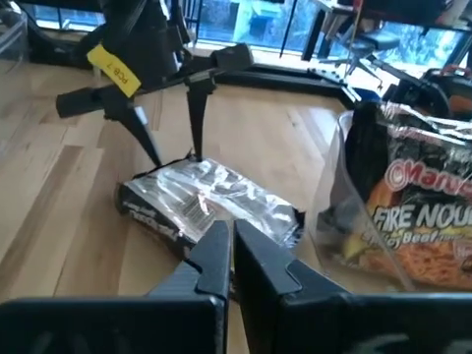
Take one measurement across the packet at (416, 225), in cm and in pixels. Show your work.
True size ≈ 13.6 cm
Edge pixels: (404, 284), (438, 119)
Size in the image = sqrt((438 - 404)^2 + (284 - 119)^2) = 168 px
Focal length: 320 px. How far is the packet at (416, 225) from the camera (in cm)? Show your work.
Depth = focal length * true size / size in the image = 320 * 13.6 / 168 = 25.9 cm
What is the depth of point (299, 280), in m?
0.06
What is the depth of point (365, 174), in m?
0.24
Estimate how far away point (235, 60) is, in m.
0.28
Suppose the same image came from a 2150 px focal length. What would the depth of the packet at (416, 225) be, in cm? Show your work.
Depth = focal length * true size / size in the image = 2150 * 13.6 / 168 = 174.0 cm
